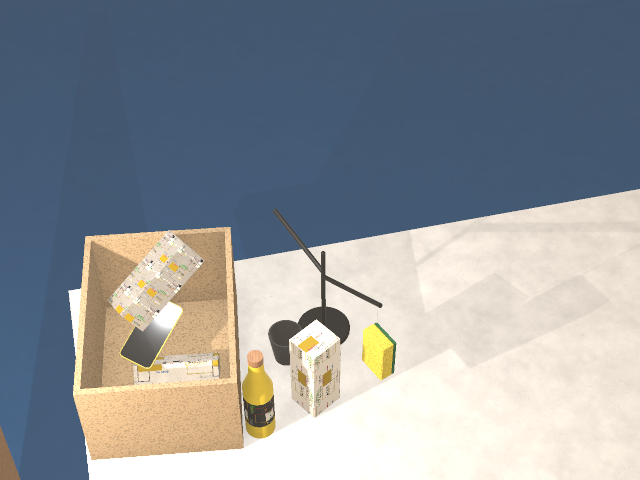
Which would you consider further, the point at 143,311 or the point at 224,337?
the point at 224,337

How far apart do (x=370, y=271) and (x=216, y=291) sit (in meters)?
0.353

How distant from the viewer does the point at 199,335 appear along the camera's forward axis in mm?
2441

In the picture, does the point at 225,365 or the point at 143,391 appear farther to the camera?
the point at 225,365

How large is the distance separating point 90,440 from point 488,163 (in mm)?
2122

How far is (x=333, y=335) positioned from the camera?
2193 mm

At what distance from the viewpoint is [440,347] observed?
2.418 metres

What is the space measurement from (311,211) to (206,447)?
5.339 feet

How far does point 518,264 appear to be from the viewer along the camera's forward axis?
8.460 feet

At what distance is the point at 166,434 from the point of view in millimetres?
2190

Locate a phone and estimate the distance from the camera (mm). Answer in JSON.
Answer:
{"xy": [151, 337], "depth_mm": 2293}

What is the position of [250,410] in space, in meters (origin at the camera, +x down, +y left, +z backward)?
(0.331, 0.135, -2.200)

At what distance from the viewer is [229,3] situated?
180.23 inches

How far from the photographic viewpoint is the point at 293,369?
2246 millimetres

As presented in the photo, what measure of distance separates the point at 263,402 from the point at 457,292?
0.573 meters

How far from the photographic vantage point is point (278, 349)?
2.338 m

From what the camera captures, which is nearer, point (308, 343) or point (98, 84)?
point (308, 343)

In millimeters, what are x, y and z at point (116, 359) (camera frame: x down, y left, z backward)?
(253, 430, -2398)
